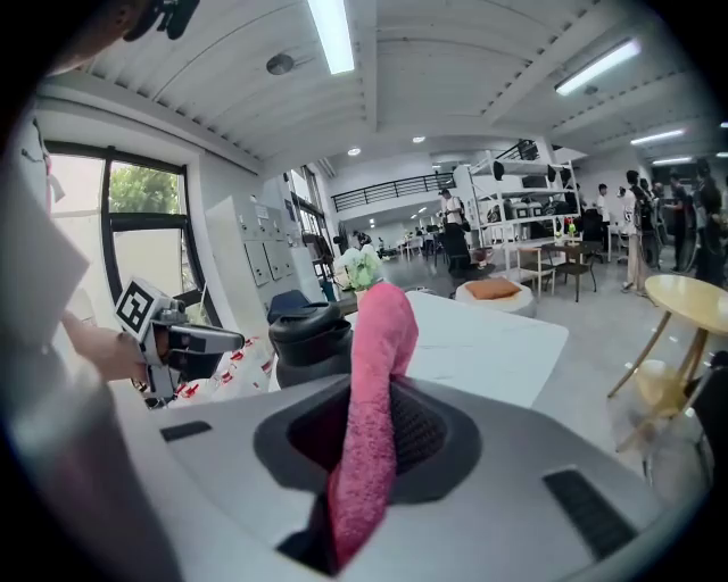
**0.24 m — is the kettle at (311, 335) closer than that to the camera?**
yes

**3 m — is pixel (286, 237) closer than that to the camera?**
yes

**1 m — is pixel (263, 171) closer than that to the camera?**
no

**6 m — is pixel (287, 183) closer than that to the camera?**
yes

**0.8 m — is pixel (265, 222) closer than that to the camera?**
no

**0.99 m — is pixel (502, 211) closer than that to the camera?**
no

